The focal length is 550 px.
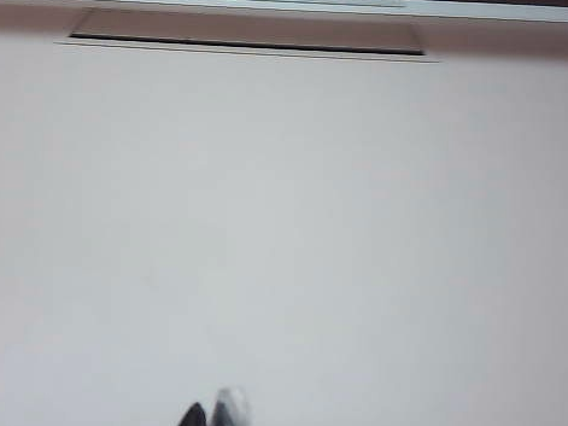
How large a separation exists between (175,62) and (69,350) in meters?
0.348

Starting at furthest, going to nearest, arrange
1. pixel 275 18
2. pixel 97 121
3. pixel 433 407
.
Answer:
pixel 275 18 → pixel 97 121 → pixel 433 407

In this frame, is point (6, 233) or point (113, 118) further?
point (113, 118)

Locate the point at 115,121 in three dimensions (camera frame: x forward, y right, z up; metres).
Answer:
(0.430, -0.134, 0.073)

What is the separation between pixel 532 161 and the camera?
41.7 cm

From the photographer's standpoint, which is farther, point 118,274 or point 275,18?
point 275,18

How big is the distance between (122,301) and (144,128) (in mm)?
183

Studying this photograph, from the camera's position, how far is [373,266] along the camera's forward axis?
0.313 metres

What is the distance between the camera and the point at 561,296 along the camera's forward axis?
0.304m

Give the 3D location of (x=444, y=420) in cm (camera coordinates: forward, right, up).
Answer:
(23.9, 6.8, -8.8)

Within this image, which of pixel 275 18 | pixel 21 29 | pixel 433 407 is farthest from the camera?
pixel 275 18

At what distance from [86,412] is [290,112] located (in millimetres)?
297

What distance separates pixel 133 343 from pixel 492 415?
6.42 inches

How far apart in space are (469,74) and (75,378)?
0.460 metres

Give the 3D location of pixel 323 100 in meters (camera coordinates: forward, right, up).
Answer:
(0.482, 0.035, 0.099)

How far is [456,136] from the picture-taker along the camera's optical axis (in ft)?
1.452

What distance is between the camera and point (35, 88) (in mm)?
466

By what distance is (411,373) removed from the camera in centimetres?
25.7

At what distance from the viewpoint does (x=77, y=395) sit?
23.6 centimetres

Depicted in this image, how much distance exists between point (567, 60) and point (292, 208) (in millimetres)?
409

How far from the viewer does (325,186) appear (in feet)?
1.228

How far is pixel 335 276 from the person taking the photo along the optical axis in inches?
12.00

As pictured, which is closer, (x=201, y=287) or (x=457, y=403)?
(x=457, y=403)
